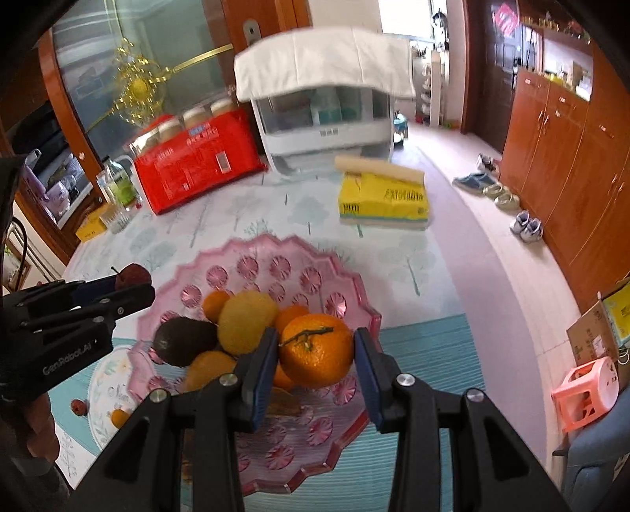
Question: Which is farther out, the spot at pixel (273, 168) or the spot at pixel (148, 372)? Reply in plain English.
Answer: My answer is the spot at pixel (273, 168).

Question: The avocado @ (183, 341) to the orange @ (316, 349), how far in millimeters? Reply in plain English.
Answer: About 178 millimetres.

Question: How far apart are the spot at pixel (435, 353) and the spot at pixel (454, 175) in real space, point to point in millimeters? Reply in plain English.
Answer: I'd say 1898 millimetres.

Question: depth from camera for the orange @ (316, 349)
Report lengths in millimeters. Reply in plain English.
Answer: Somewhere near 105 millimetres.

